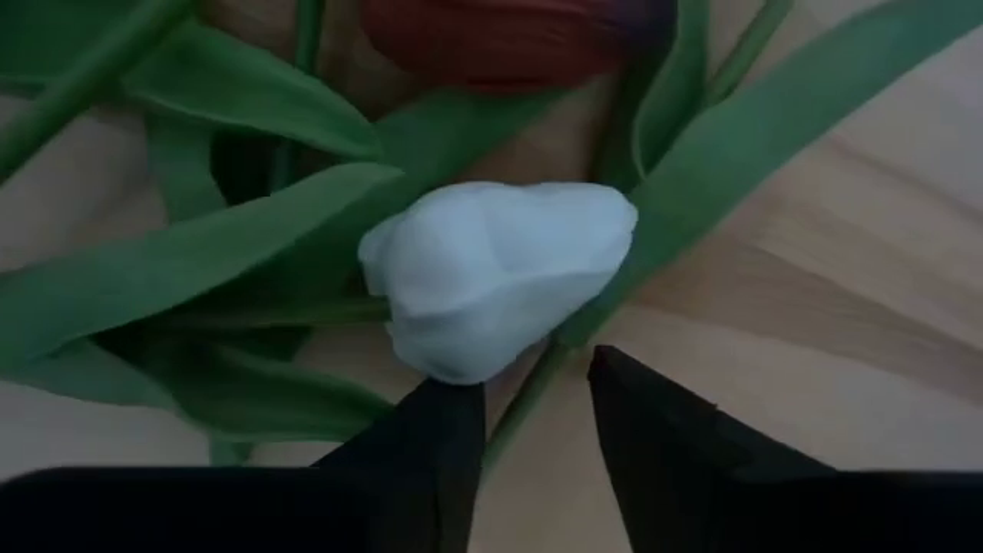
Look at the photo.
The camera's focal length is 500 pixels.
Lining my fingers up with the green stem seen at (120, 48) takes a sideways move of 7.0 centimetres left.
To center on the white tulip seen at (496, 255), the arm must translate left.
